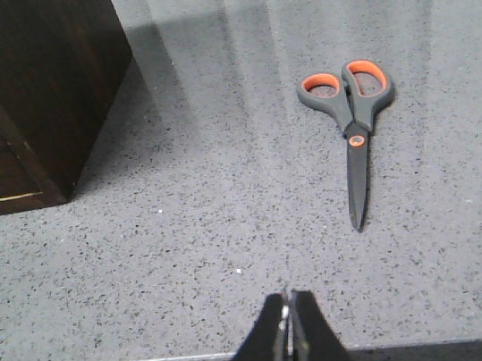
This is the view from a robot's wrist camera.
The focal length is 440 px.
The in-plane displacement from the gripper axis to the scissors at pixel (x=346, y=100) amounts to 5.0 cm right and 2.5 cm up.
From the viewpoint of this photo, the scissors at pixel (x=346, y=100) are 35.7 cm away.
